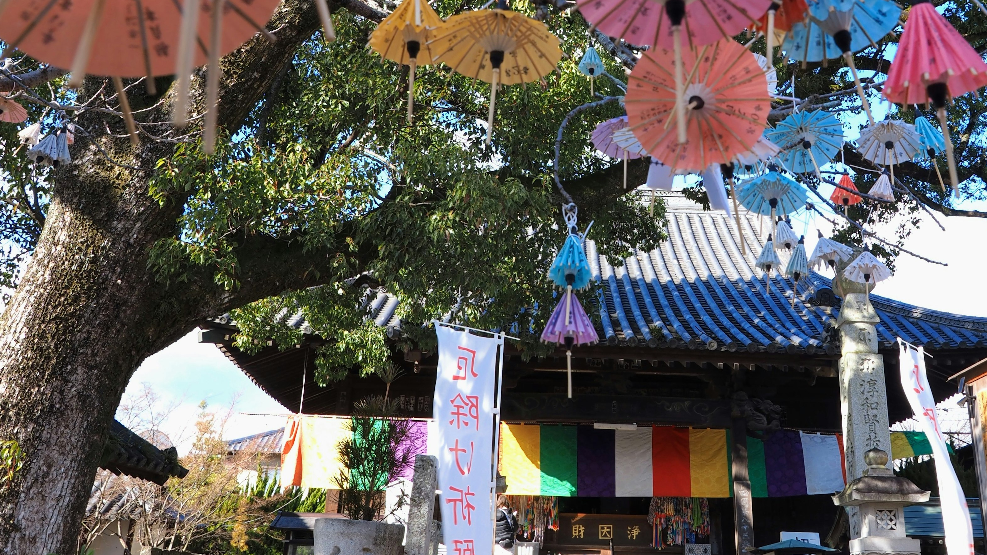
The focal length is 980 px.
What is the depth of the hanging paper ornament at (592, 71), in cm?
561.7
